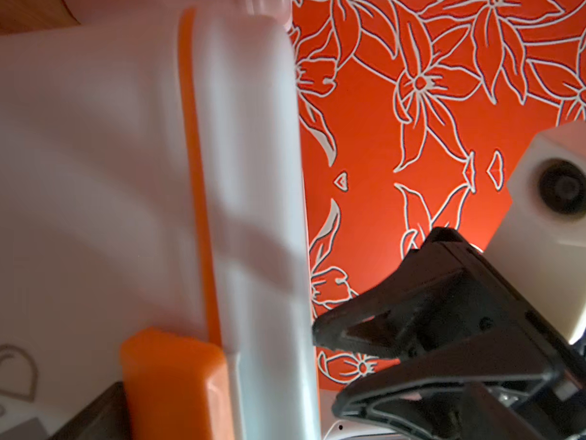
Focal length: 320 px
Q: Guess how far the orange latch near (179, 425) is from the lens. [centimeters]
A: 7.9 cm
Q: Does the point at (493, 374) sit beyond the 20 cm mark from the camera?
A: No
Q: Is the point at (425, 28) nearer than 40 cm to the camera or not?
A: No
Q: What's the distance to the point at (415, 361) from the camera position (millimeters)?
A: 133 mm
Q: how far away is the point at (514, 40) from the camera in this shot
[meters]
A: 0.730 m
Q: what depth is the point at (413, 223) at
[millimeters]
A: 770 mm
